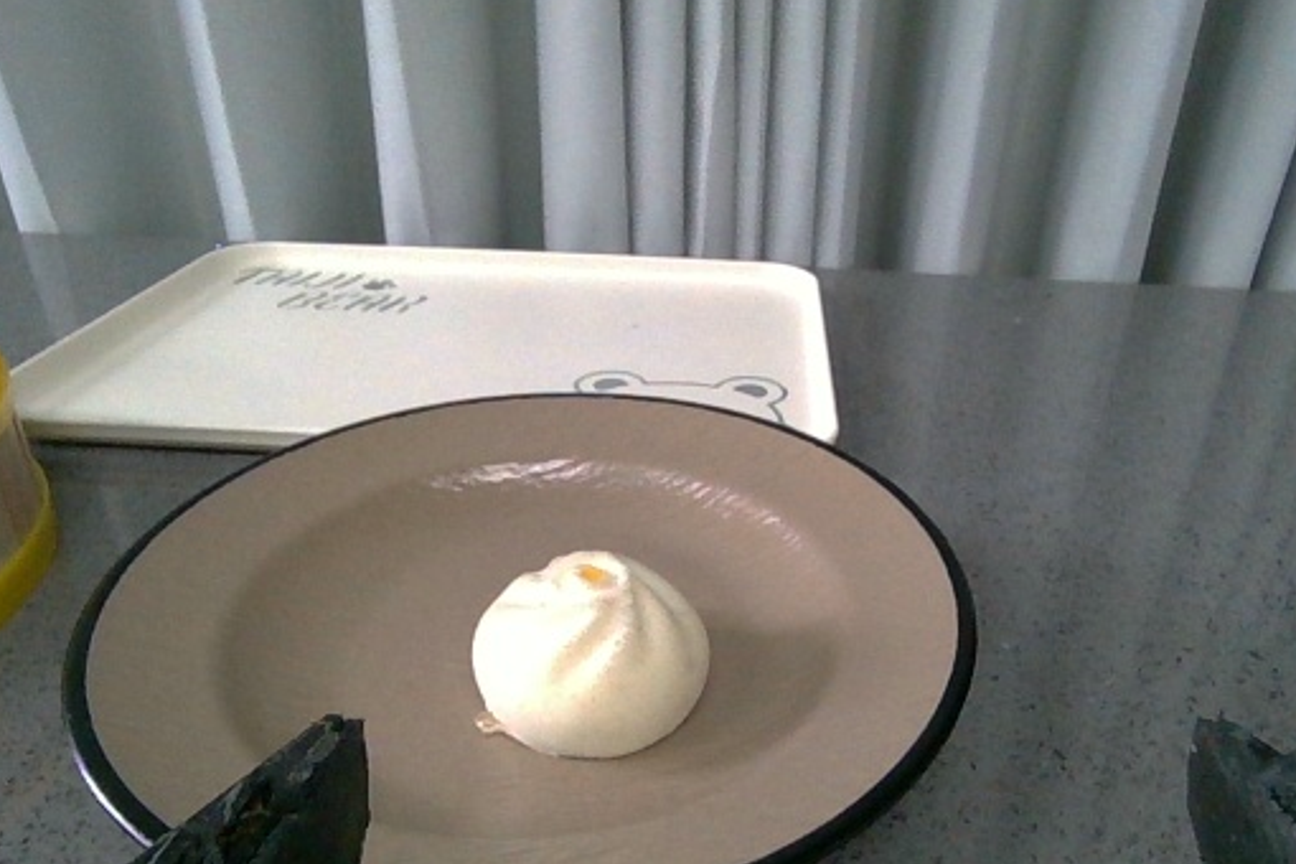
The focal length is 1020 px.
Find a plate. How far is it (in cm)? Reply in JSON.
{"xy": [245, 613], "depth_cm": 27.4}
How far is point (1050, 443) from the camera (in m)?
0.457
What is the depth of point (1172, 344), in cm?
57.5
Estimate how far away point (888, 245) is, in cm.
70.3
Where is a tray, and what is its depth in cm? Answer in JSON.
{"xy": [423, 331], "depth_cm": 56.4}
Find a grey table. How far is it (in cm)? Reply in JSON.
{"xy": [1182, 484], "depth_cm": 42.4}
